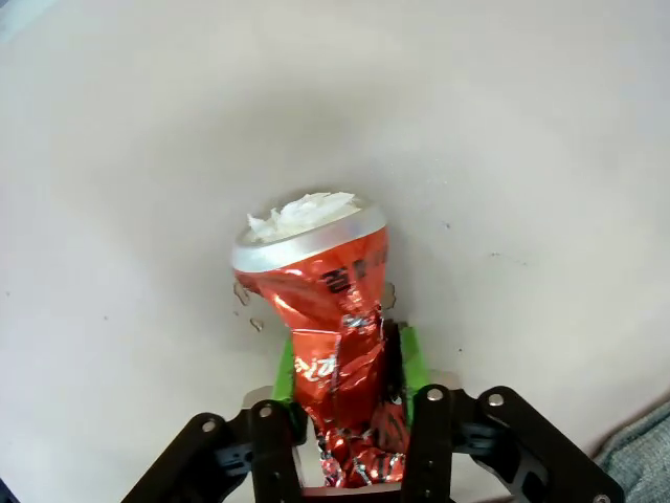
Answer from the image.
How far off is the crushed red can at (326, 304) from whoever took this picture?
10.7 centimetres

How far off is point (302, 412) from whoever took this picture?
11.3 centimetres

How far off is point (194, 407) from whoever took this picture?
16.3 centimetres

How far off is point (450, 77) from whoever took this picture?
12.8 centimetres

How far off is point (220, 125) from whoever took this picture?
13.3 centimetres

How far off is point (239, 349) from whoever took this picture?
15.5 centimetres

